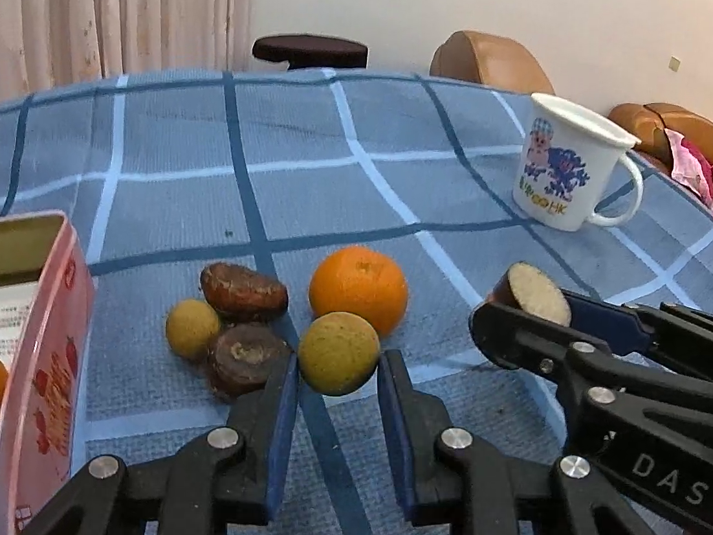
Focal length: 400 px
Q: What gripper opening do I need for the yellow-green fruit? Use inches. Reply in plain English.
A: A gripper closing on the yellow-green fruit needs an opening of about 0.9in.
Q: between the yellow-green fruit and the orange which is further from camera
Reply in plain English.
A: Of the yellow-green fruit and the orange, the camera is farther from the orange.
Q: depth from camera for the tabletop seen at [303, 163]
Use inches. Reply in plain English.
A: The estimated depth of the tabletop from the camera is 12.6in.
